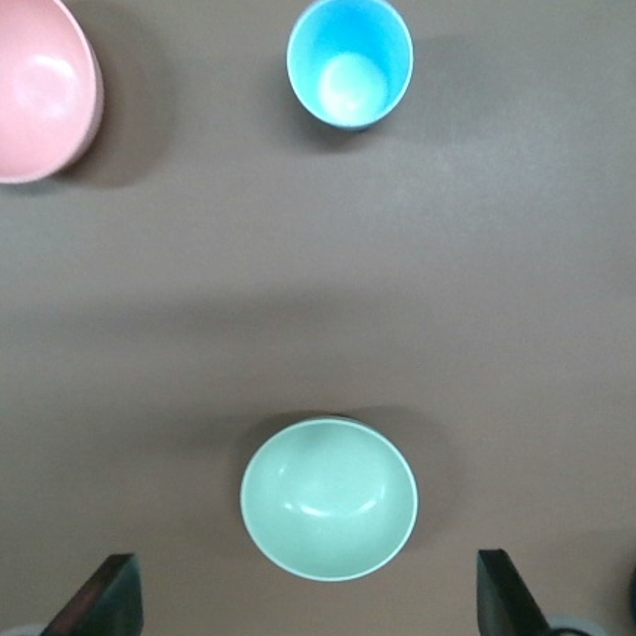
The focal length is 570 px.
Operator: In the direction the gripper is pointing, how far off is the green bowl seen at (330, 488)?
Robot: 31.2 centimetres.
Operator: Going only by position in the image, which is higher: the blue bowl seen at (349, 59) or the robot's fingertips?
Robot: The blue bowl seen at (349, 59).
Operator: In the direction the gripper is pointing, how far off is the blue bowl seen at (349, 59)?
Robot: 27.8 centimetres.
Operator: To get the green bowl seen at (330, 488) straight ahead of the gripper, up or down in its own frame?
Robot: Down.
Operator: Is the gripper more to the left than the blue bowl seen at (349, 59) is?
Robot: Yes.
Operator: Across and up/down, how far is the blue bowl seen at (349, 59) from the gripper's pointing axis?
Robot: Right 1.5 centimetres; up 23.9 centimetres.
